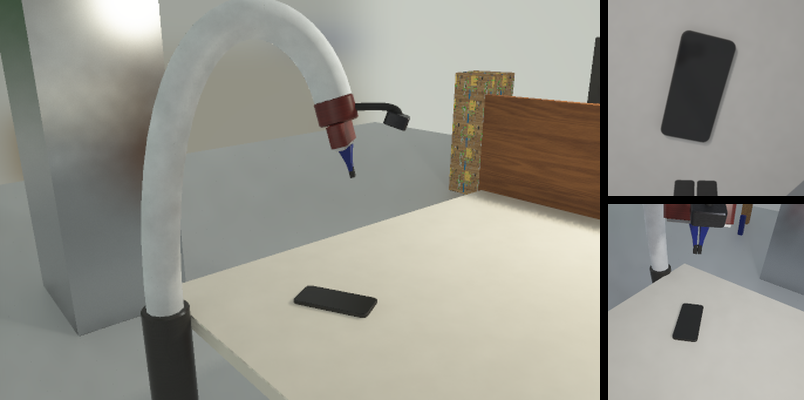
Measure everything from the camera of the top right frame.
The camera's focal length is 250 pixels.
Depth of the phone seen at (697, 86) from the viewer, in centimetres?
34.5

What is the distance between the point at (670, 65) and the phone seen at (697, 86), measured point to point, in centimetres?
4.6

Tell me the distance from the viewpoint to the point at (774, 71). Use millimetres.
360

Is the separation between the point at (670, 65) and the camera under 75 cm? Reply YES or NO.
YES.

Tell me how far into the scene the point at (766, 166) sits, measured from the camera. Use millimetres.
410

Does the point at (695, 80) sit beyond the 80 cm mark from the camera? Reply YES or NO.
NO.

